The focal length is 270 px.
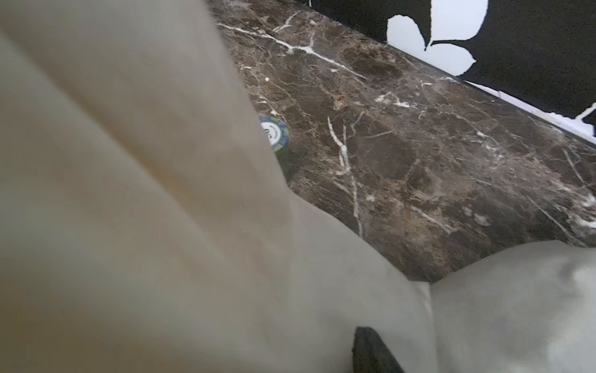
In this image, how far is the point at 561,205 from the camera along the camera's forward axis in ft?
0.927

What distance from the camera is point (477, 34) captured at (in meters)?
0.365

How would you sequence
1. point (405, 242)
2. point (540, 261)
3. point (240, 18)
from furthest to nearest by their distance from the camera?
point (240, 18) > point (405, 242) > point (540, 261)

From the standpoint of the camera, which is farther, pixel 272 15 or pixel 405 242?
pixel 272 15

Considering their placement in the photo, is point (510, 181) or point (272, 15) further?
point (272, 15)

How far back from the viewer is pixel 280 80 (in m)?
0.372

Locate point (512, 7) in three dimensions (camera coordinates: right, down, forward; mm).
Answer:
(254, -198, 324)

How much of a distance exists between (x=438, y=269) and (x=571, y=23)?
0.297 meters

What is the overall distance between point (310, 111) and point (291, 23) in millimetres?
187

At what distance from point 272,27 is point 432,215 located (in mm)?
357

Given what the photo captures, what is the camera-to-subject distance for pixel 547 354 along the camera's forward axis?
0.449ft

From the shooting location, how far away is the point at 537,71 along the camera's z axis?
346 mm

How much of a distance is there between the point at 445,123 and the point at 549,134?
0.394ft

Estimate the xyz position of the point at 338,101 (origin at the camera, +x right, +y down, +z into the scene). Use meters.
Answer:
(0.052, -0.103, 0.353)

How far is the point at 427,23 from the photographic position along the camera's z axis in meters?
0.395

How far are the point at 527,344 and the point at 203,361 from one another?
0.160 meters

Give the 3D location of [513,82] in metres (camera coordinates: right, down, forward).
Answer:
(0.291, -0.131, 0.371)

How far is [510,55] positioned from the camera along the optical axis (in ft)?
1.161

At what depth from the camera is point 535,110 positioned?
37.0 cm

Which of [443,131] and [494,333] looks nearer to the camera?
[494,333]

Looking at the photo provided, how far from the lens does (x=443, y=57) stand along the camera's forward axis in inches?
16.09

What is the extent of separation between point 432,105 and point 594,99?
0.181 metres

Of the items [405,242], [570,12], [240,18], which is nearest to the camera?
[405,242]
